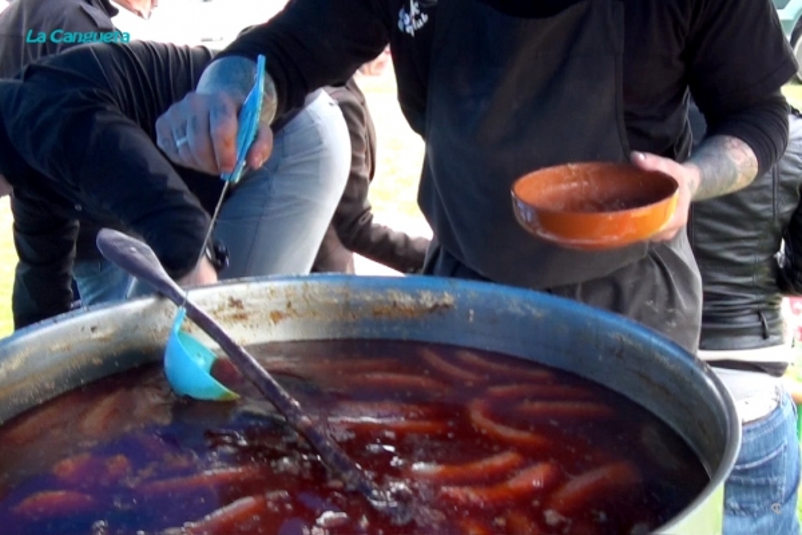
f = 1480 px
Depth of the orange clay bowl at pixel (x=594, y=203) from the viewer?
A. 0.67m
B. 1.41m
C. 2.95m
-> B.
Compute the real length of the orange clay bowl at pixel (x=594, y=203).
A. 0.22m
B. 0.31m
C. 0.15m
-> C.
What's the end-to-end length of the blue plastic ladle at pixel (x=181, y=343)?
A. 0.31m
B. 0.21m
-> A.
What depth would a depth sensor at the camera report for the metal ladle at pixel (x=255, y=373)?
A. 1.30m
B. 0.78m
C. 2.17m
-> A.
